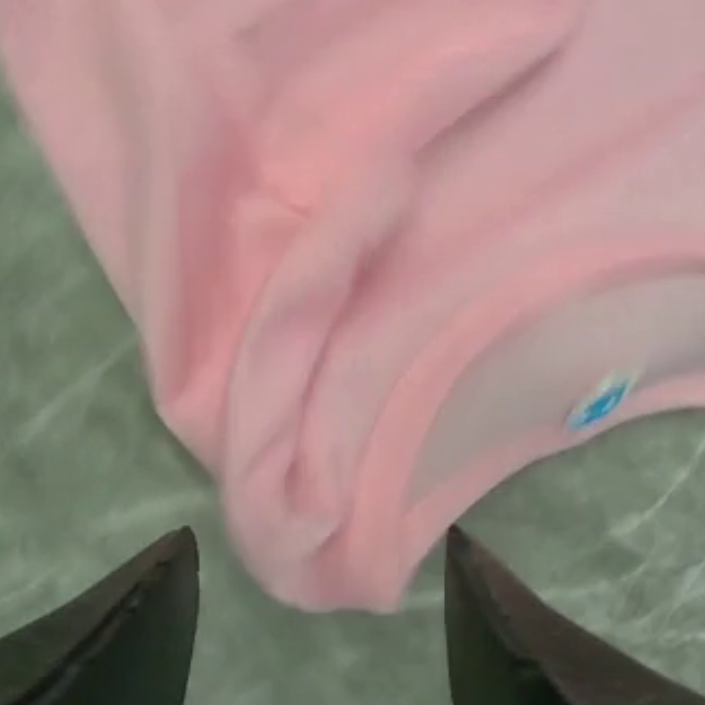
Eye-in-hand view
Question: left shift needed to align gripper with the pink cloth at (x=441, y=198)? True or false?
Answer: False

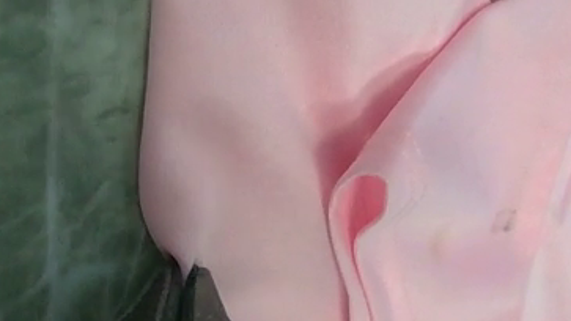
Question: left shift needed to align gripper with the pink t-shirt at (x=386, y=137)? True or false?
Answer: False

